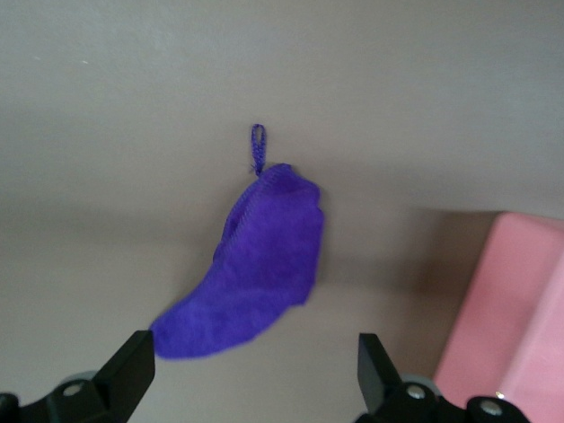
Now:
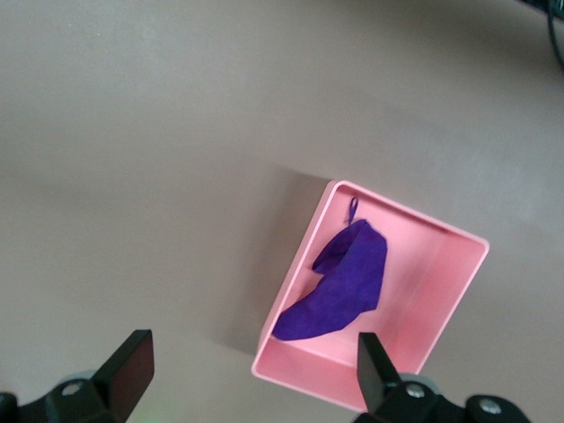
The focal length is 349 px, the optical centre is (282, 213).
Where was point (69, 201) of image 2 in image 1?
[106, 318]
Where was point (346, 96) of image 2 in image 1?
[521, 68]
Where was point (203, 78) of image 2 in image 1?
[268, 93]
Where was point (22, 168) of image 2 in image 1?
[29, 287]
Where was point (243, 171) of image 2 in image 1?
[358, 228]
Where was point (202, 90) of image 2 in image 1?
[270, 113]
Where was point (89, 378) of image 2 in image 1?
on the gripper
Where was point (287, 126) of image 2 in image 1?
[422, 141]
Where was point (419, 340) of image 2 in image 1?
out of view
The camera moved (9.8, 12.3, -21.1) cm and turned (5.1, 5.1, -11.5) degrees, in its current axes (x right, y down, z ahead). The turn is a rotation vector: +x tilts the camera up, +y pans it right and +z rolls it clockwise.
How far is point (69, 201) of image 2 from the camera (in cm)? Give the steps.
Same point in image 1: (106, 318)
Lens distortion: small
Without the rotation = (106, 318) rotated by (-5.1, -5.1, 11.5) degrees = (37, 315)
Shift in y = 315 - 201 = 114 px
Pixels from centre = 315 - 213 = 102 px
Depth = (focal length * move down - pixels from centre * move ahead) / shift = (349 * 12.3 - 102 * (-21.1)) / 114 = (4292.7 - (-2152.2)) / 114 = 6444.9 / 114 = 56.5 cm
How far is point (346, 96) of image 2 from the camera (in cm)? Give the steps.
Same point in image 1: (521, 68)
Lens distortion: small
Without the rotation = (521, 68) rotated by (-5.1, -5.1, 11.5) degrees = (491, 153)
Shift in x = 491 - 346 = 145 px
Pixels from centre = 491 - 282 = 209 px
Depth = (focal length * move right - pixels from centre * move ahead) / shift = (349 * 9.8 - 209 * (-21.1)) / 145 = (3420.2 - (-4409.9)) / 145 = 7830.1 / 145 = 54.0 cm
